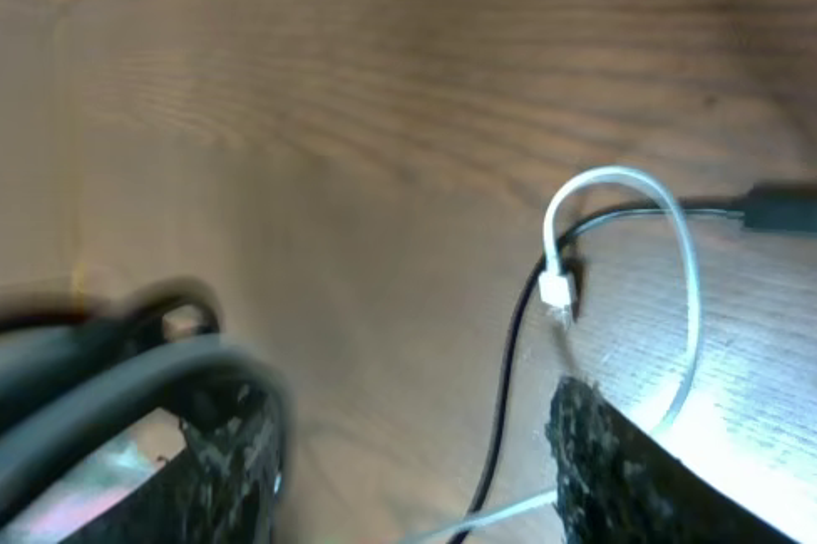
Depth aside, aligning with the black USB plug needs a move of 13.2 cm to the right and 0.5 cm up.
The forward offset of the black USB plug from the gripper's fingertips along the tool axis is 10.2 cm.
